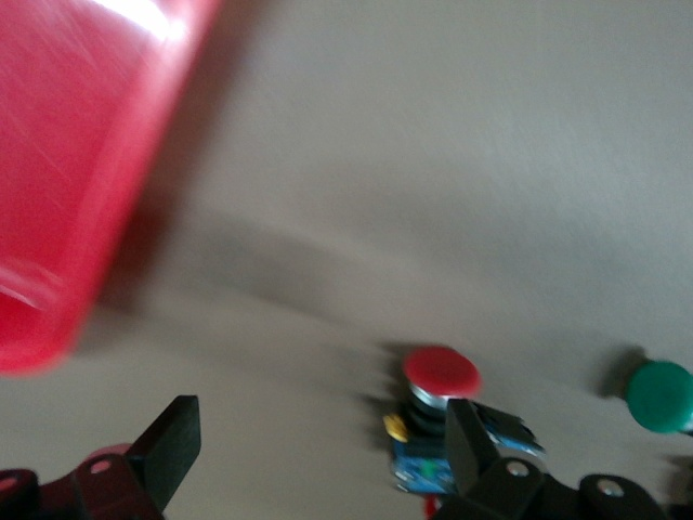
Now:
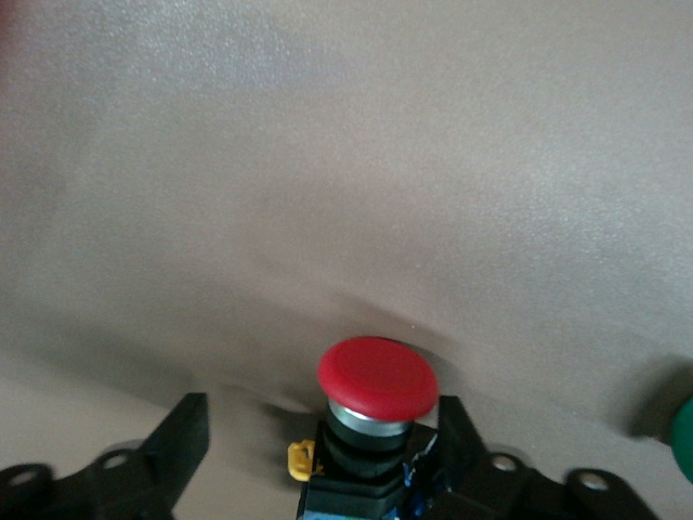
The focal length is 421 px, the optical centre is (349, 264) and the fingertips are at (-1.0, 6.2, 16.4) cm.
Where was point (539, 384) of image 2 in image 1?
[540, 367]
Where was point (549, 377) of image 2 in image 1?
[546, 363]
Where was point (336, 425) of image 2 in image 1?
[419, 403]
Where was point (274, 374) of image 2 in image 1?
[368, 373]
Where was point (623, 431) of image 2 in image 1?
[595, 394]
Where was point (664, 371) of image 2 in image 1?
[619, 353]
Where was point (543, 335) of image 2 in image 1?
[540, 336]
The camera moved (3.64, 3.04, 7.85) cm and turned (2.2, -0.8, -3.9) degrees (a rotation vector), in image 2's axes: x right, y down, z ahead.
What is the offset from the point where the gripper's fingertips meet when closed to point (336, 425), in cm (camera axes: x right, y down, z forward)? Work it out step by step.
Match in image 1: (419, 403)
Lens distortion: small
With the camera's turn undone = (419, 403) rotated by (-2.2, 0.8, 3.9) degrees = (416, 426)
Shift in x = 416 - 336 = 80 px
Pixels from centre = 416 - 349 = 67 px
Depth = (focal length * move right - pixels from centre * move ahead) / shift = (421 * 3.64 - 67 * 7.85) / 80 = (1532.44 - 525.95) / 80 = 1006.49 / 80 = 12.6 cm
Right of the camera = (x - centre x) * depth / focal length = (336 - 349) * 12.6 / 421 = -0.4 cm
Down from the camera = (y - centre y) * depth / focal length = (425 - 264) * 12.6 / 421 = 4.8 cm
Offset = (right, down, depth) - fingertips = (-0.4, 4.8, 12.6) - (-1.0, 6.2, 16.4) = (0.6, -1.4, -3.8) cm
Between the fingers? maybe
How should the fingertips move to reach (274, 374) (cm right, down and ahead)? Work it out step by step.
Match in image 1: (368, 373)
Lens distortion: small
With the camera's turn undone = (368, 373) rotated by (-2.2, 0.8, 3.9) degrees = (366, 392)
Shift in x = 366 - 274 = 92 px
Pixels from centre = 366 - 349 = 17 px
Depth = (focal length * move right - pixels from centre * move ahead) / shift = (421 * 3.64 - 17 * 7.85) / 92 = (1532.44 - 133.45) / 92 = 1398.99 / 92 = 15.2 cm
Right of the camera = (x - centre x) * depth / focal length = (274 - 349) * 15.2 / 421 = -2.7 cm
Down from the camera = (y - centre y) * depth / focal length = (374 - 264) * 15.2 / 421 = 4.0 cm
Offset = (right, down, depth) - fingertips = (-2.7, 4.0, 15.2) - (-1.0, 6.2, 16.4) = (-1.7, -2.2, -1.2) cm
Between the fingers? no
